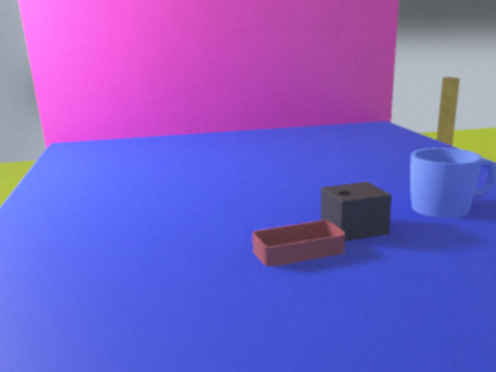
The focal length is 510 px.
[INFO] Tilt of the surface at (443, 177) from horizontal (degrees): 87°
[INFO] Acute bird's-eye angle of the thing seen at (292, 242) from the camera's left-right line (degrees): 18°
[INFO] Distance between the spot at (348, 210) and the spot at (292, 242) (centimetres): 7.0 cm
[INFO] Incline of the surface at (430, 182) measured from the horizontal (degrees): 86°
